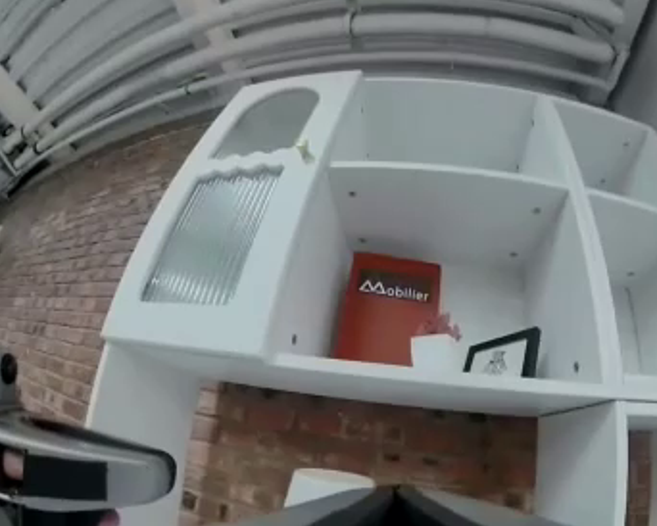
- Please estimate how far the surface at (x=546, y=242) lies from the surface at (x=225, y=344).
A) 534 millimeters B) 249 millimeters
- A
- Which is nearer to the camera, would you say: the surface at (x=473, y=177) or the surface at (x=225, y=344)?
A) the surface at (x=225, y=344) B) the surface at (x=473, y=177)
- A
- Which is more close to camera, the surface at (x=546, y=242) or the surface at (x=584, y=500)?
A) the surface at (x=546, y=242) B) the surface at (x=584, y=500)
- B
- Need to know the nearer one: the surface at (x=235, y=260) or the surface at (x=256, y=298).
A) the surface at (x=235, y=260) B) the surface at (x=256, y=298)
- B
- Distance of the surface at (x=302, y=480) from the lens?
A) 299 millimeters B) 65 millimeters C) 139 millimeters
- A
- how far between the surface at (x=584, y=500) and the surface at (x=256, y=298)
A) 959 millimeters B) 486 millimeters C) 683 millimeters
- B
